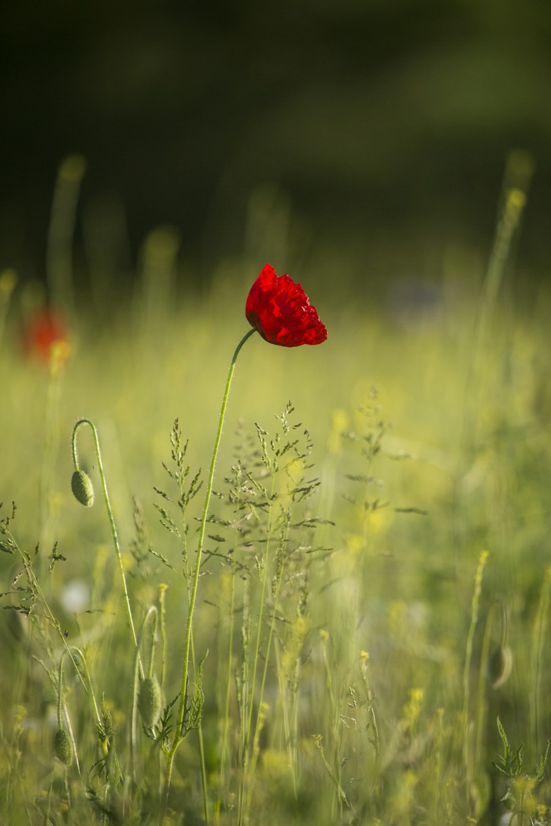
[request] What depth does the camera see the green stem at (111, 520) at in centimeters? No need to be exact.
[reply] 52 centimeters
